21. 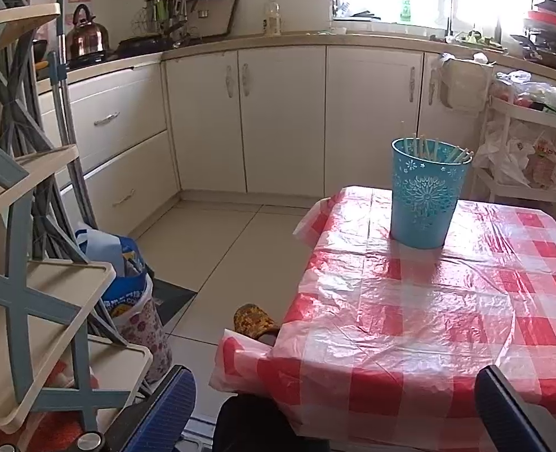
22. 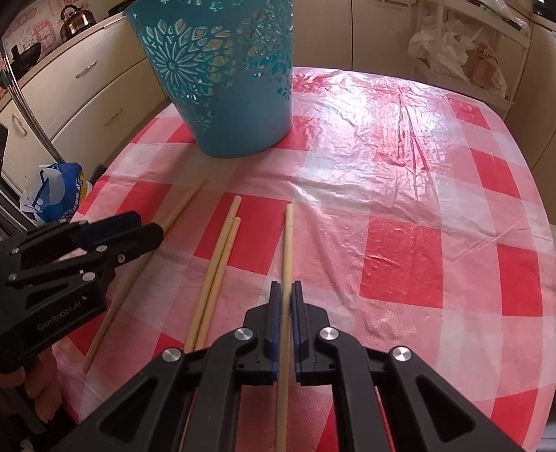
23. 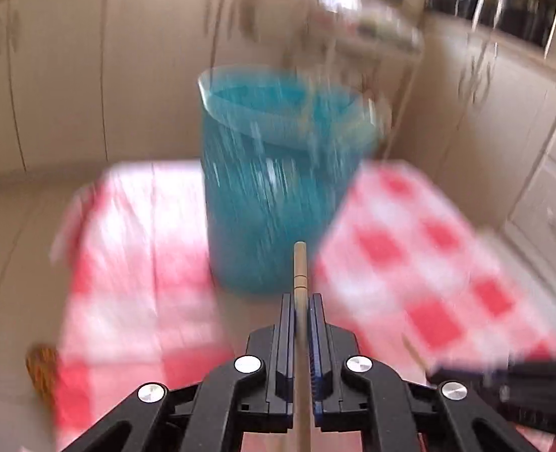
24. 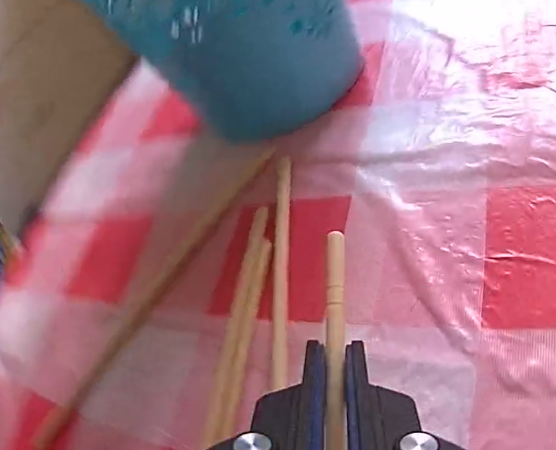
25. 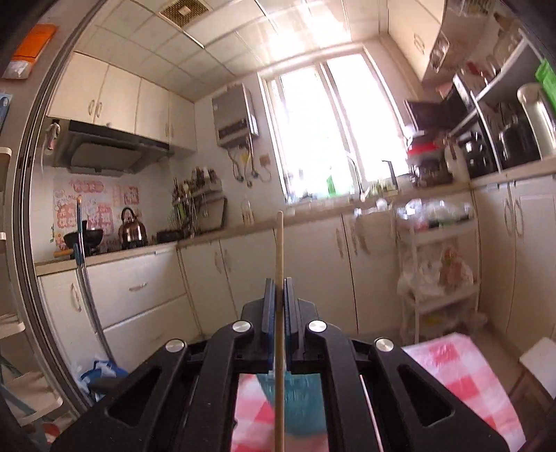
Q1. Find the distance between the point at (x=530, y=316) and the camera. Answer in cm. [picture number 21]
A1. 37.8 cm

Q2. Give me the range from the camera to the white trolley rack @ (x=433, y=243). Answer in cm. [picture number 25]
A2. 67.5 cm

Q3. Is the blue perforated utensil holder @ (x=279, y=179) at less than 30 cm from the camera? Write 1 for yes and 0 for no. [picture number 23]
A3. 1

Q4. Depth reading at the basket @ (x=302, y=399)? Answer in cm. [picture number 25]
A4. 19.8 cm

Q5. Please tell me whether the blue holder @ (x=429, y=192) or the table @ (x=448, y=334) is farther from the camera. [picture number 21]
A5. the blue holder

